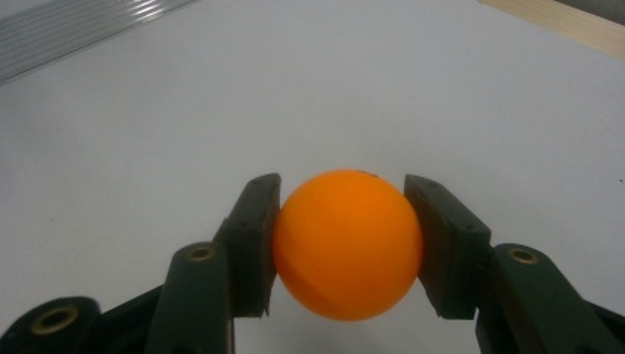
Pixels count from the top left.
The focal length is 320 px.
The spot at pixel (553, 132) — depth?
About 20.5cm from the camera.
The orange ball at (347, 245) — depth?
About 7.1cm from the camera.
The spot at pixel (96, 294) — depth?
About 15.1cm from the camera.
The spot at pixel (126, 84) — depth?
About 23.6cm from the camera.
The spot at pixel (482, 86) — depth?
About 23.0cm from the camera.
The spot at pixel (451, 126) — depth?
About 20.9cm from the camera.
